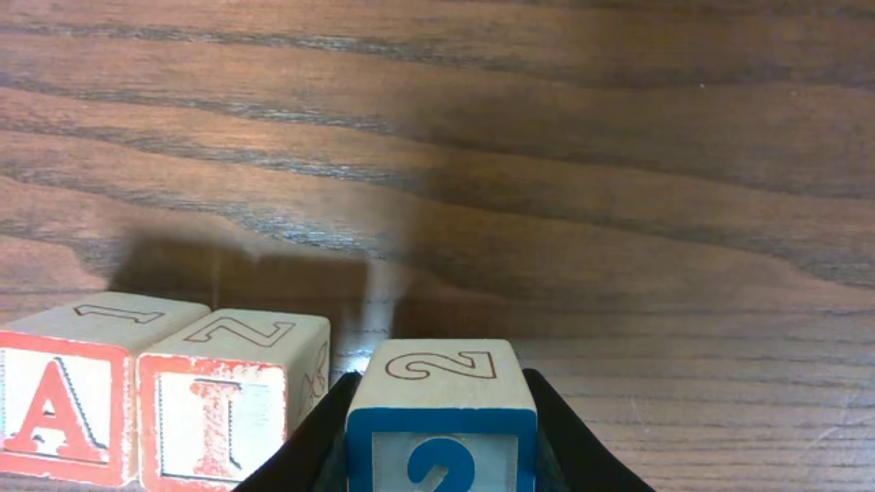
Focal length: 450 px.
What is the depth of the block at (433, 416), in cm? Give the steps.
Physical size ≈ 3.0 cm
Edges: (347, 416), (536, 416)
Size in the image = 536 − 347 = 189 px
Distance = focal length × physical size ÷ size in the image = 450 × 3.0 ÷ 189 = 7.1 cm
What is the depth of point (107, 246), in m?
0.112
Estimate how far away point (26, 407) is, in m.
0.087
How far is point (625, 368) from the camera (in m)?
0.111
